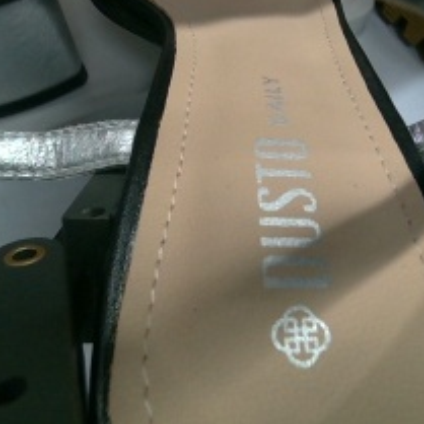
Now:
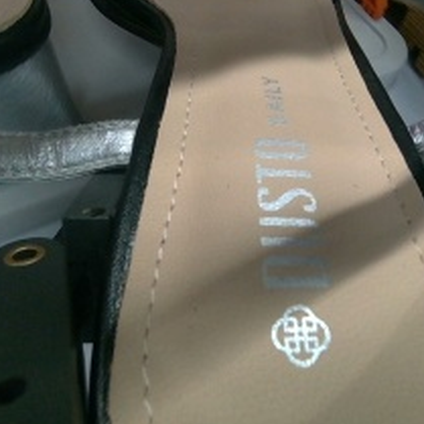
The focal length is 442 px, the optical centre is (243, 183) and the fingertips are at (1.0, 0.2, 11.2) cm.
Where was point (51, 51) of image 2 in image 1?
out of view
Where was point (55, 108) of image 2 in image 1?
[58, 44]
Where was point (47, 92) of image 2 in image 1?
[51, 27]
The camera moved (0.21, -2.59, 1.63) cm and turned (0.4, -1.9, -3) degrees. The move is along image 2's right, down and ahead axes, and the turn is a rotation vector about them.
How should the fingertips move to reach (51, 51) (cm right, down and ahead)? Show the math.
Match in image 1: out of view, so can't triangulate
Depth ~ 12.5 cm
Right of the camera = (x - centre x) * depth / focal length = (51 - 243) * 12.5 / 442 = -5.4 cm
Down from the camera = (y - centre y) * depth / focal length = (51 - 183) * 12.5 / 442 = -3.7 cm
Offset = (right, down, depth) - fingertips = (-5.4, -3.7, 12.5) - (1.0, 0.2, 11.2) = (-6.4, -3.9, 1.3) cm
If I closed now, would that point be between the fingertips? no
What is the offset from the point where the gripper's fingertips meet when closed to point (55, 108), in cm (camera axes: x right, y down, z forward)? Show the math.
Match in image 1: (58, 44)
Lens distortion: small
Corrected for the turn = (58, 44) rotated by (-0.4, 1.9, 3) degrees = (83, 40)
Disparity in y = 40 - 108 = -68 px
Pixels from centre = 40 - 183 = -143 px
Depth = (focal length * move down - pixels from centre * move ahead) / disparity = (442 * (-2.59) - (-143) * 1.63) / (-68) = (-1144.78 - (-233.09)) / (-68) = -911.69 / (-68) = 13.4 cm
Right of the camera = (x - centre x) * depth / focal length = (55 - 243) * 13.4 / 442 = -5.7 cm
Down from the camera = (y - centre y) * depth / focal length = (108 - 183) * 13.4 / 442 = -2.3 cm
Offset = (right, down, depth) - fingertips = (-5.7, -2.3, 13.4) - (1.0, 0.2, 11.2) = (-6.7, -2.5, 2.2) cm
If I closed now, would that point be between the fingertips? no
